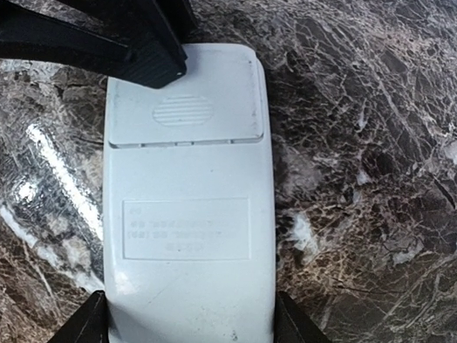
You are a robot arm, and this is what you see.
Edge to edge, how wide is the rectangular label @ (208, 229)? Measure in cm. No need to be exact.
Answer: 2 cm
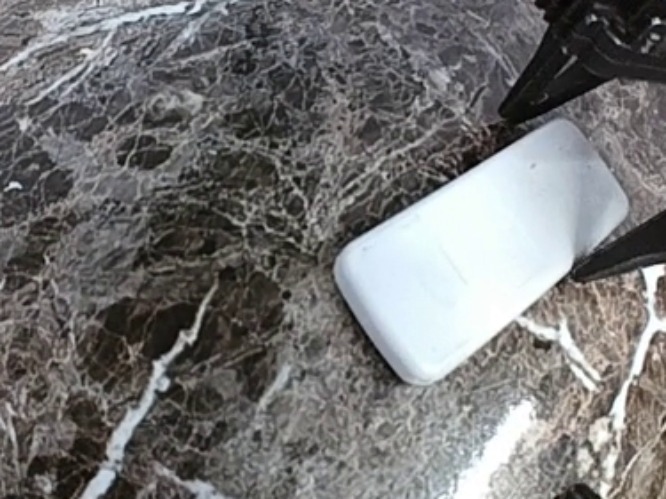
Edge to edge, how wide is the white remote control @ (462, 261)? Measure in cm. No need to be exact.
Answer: 5 cm
